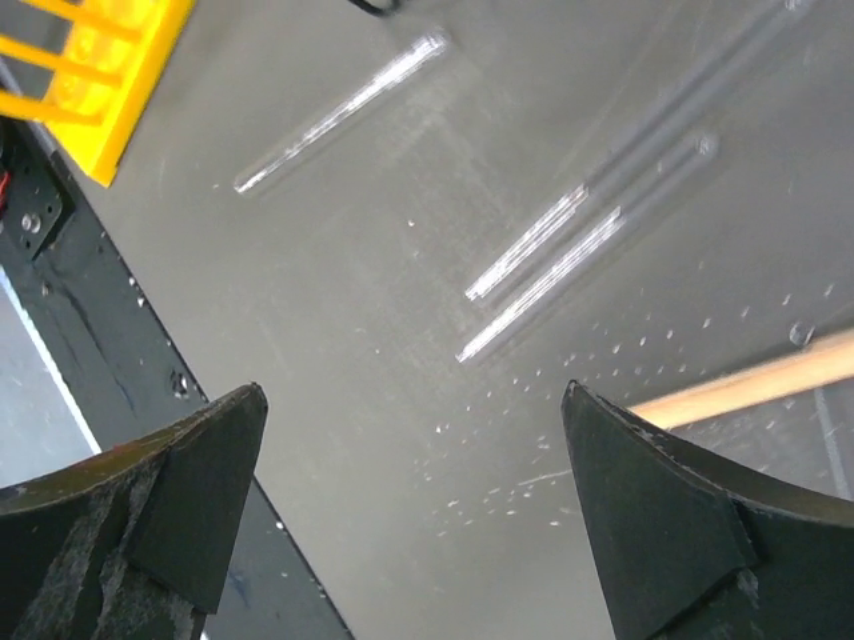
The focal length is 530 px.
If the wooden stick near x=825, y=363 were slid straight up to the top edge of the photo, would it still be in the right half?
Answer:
Yes
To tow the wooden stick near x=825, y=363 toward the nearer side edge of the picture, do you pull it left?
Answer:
No
